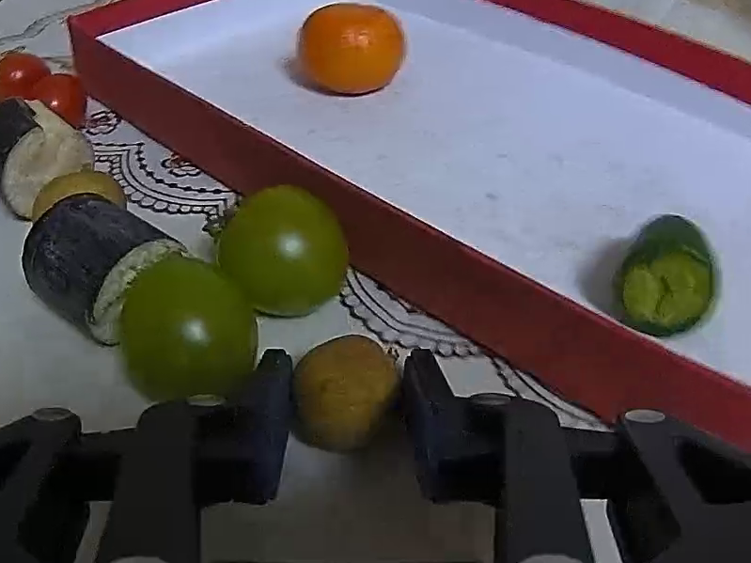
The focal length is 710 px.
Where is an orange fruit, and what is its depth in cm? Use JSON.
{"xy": [352, 46], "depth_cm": 28.0}
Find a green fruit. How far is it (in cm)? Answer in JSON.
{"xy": [190, 338], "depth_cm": 15.1}
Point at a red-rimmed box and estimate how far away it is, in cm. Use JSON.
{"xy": [539, 122], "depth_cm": 28.3}
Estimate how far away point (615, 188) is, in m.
0.247
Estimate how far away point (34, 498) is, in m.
0.066
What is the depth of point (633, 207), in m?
0.238
